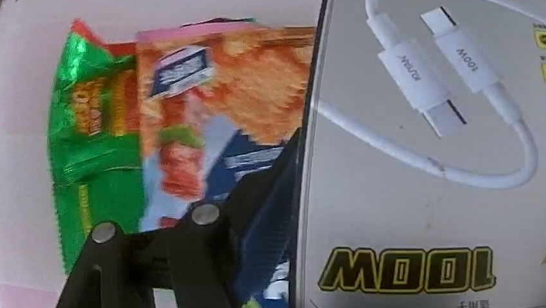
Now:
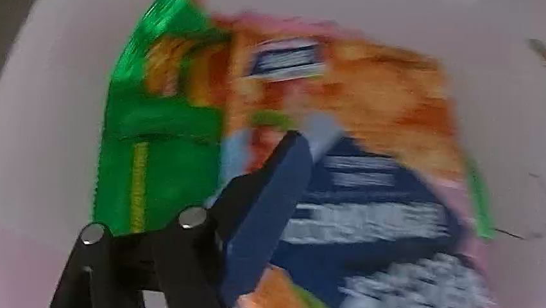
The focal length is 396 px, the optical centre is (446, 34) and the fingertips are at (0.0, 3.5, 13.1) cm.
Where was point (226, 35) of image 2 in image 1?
[131, 60]
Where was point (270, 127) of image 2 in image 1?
[174, 142]
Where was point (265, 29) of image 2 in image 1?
[158, 46]
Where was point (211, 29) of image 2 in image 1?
[117, 60]
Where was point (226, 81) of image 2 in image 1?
[137, 105]
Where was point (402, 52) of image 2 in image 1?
[288, 32]
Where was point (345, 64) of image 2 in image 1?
[234, 61]
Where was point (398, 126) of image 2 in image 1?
[288, 113]
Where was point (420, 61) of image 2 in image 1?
[303, 38]
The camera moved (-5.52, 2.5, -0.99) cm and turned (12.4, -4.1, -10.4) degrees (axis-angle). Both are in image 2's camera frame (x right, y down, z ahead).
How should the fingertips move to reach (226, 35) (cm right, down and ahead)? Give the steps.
Match in image 1: (131, 60)
Lens distortion: too large to triangulate
Depth ≈ 22.3 cm
Right of the camera ≈ -13.9 cm
Down from the camera ≈ 0.0 cm
From the fingertips = (right, down, depth) - fingertips = (-13.9, 0.0, 22.3) - (0.0, 3.5, 13.1) = (-13.9, -3.5, 9.2) cm
Between the fingers? no
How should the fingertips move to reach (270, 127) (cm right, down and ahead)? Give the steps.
Match in image 1: (174, 142)
Lens distortion: too large to triangulate
Depth ≈ 19.0 cm
Right of the camera ≈ -9.3 cm
Down from the camera ≈ 4.9 cm
From the fingertips = (right, down, depth) - fingertips = (-9.3, 4.9, 19.0) - (0.0, 3.5, 13.1) = (-9.3, 1.4, 5.9) cm
Between the fingers? no
